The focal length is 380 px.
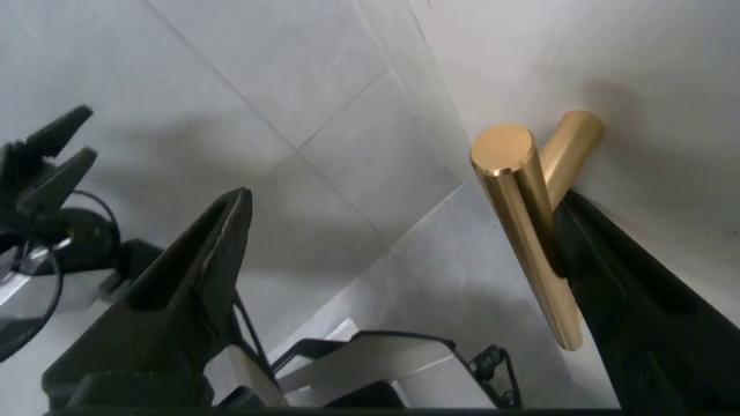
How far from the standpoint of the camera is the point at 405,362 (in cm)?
58.1

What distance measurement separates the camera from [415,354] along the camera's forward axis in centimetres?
58.7

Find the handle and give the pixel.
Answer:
[522, 220]
